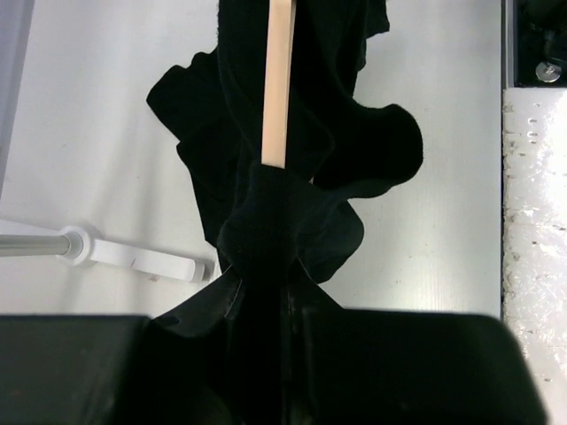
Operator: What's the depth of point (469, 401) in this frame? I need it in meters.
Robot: Close to 0.032 meters.
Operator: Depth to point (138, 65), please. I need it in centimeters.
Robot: The depth is 51.0 centimeters.
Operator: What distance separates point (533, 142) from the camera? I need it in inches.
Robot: Somewhere near 16.8 inches.
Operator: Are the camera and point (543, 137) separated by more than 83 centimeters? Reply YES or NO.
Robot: NO
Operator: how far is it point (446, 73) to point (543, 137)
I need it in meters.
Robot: I get 0.144 meters.
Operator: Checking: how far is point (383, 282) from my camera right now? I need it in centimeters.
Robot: I'd say 43.0 centimeters.
